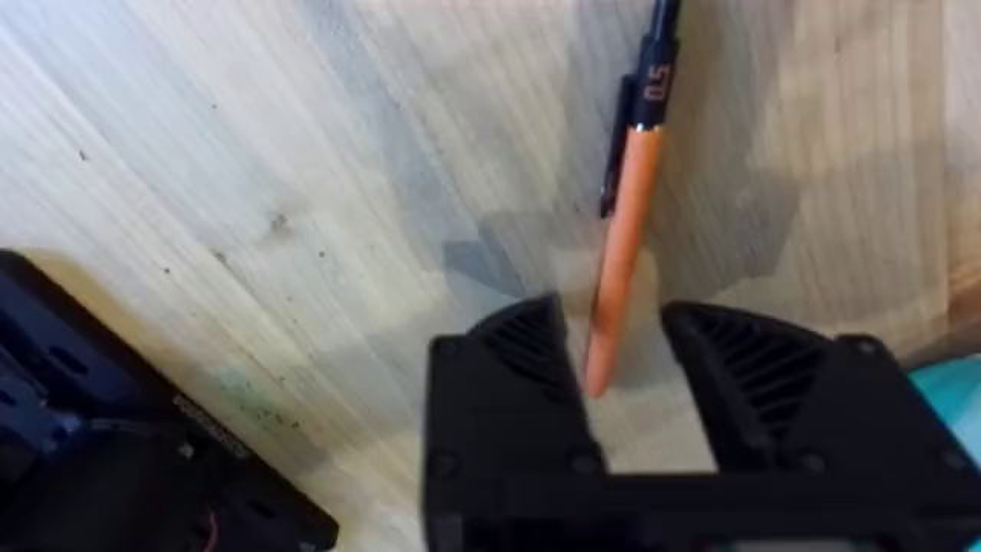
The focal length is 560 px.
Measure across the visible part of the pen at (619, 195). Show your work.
Physical size ≈ 1.5 cm
Endpoints: (601, 192), (649, 201)
Size in the image = √((649 − 601)² + (201 − 192)²) = 49 px
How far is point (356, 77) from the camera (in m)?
0.160
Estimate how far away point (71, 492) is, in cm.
19.5
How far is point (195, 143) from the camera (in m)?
0.171
